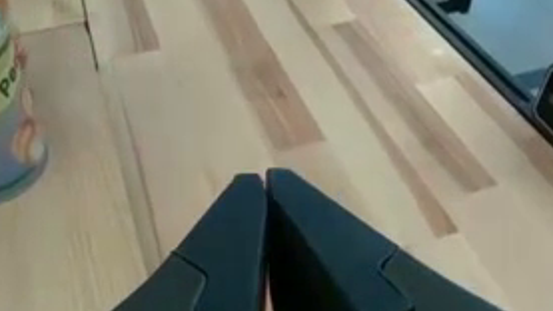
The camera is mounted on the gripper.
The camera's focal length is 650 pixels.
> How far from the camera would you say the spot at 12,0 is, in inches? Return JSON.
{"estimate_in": 23.7}
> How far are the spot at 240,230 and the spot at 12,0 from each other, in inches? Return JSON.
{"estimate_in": 23.7}
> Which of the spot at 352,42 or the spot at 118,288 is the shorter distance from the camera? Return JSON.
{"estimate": "spot at 118,288"}
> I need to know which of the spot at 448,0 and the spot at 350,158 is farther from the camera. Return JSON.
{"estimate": "spot at 448,0"}
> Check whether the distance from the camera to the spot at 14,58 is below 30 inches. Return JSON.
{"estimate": true}
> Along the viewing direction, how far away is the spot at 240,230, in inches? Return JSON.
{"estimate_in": 3.3}
